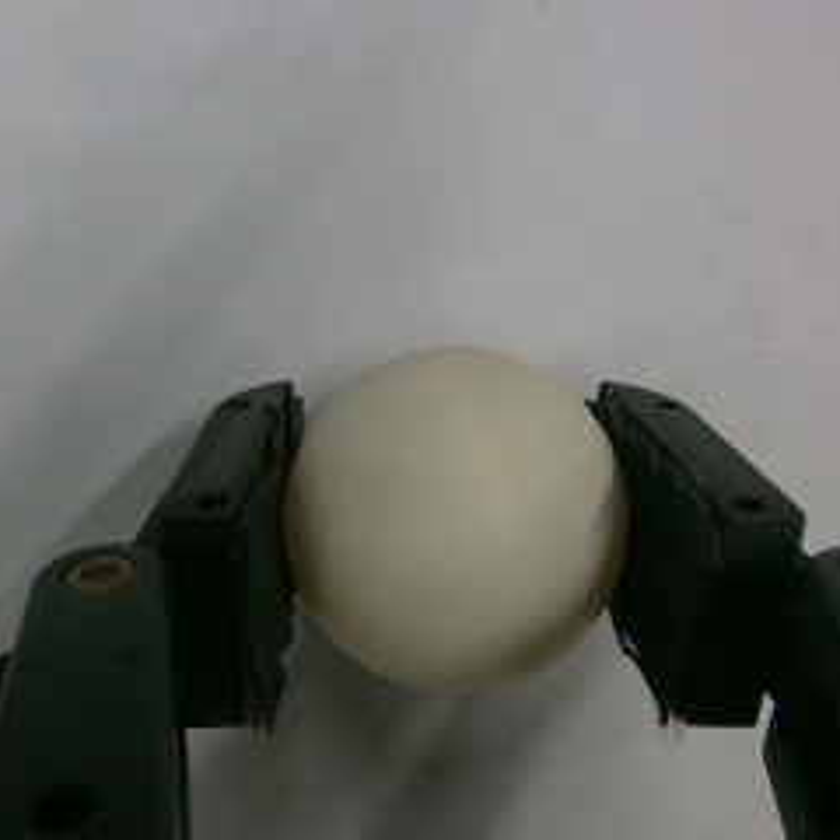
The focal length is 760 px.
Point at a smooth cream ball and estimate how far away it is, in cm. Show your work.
Location: (453, 481)
Endpoints: (285, 518), (624, 518)
Apparent size = 624 - 285 = 339 px
True size ≈ 3.4 cm
Depth = focal length * true size / apparent size = 760 * 3.4 / 339 = 7.6 cm
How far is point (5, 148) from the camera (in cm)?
11.6
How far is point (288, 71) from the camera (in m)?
0.12
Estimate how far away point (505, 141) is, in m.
0.12
